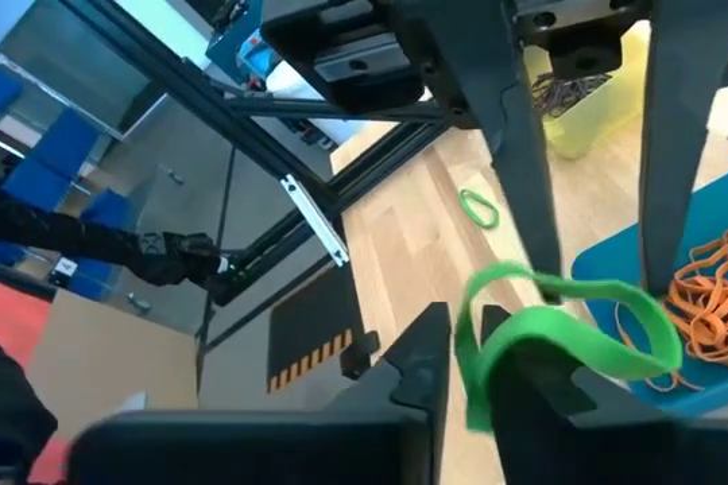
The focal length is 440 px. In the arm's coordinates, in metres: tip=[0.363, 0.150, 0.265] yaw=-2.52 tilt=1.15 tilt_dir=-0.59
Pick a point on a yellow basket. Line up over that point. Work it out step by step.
Yellow basket: pixel (611, 105)
Where the gripper would land: (707, 483)
Error right in the picture ≈ 0.038 m, ignoring height (the point only appears left of the landing spot because of the viewpoint)
Error up in the picture ≈ 0.335 m
Picture right, in the arm's axes = (cos(yaw), sin(yaw)) = (cos(-2.52), sin(-2.52)) = (-0.813, -0.582)
Picture up, in the arm's axes = (-sin(yaw), cos(yaw)) = (0.582, -0.813)
Move = error right × picture right + error up × picture up = 0.038 × (-0.813, -0.582) + 0.335 × (0.582, -0.813) = (0.164, -0.294) m
Target = tip + move = (0.363, 0.150) + (0.164, -0.294) = (0.527, -0.144) m
Distance to move = √(0.164² + (-0.294)²) = 0.337 m
Lined up before moving (within 0.02 m)? 0.337 ≥ 0.02, so no
